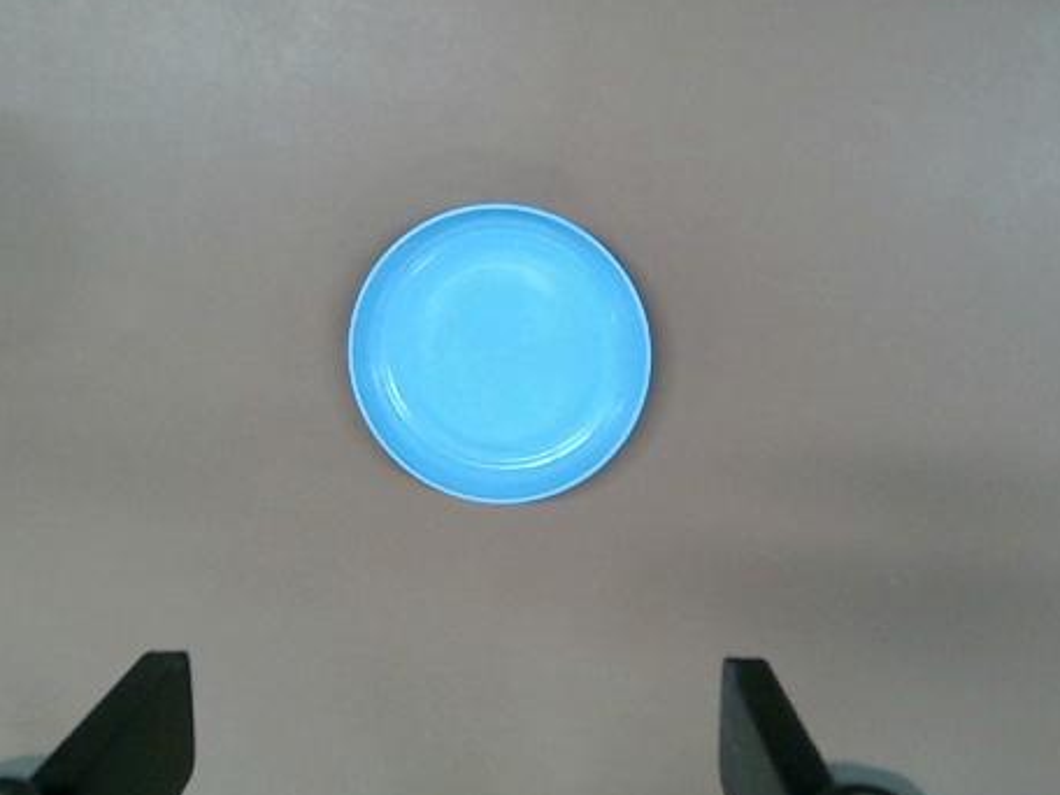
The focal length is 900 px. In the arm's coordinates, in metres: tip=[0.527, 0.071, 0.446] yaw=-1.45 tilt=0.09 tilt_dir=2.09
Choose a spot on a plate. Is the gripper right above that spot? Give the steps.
Plate: at (500, 345)
Going straight down, the gripper lands at: (559, 338)
Error right in the image ~ -0.039 m
Error up in the image ~ -0.005 m
Image right, in the arm's axes = (cos(yaw), sin(yaw)) = (cos(-1.45), sin(-1.45)) = (0.121, -0.993)
Image up, in the arm's axes = (-sin(yaw), cos(yaw)) = (0.993, 0.121)
Move = error right * image right + error up * image up = -0.039 * (0.121, -0.993) + (-0.005) * (0.993, 0.121) = (-0.010, 0.038) m
Target = tip + move = (0.527, 0.071) + (-0.010, 0.038) = (0.517, 0.109) m
Length of the move = sqrt((-0.010)**2 + 0.038**2) = 0.039 m
Lined up (within 0.02 m)? 0.039 >= 0.02, so no
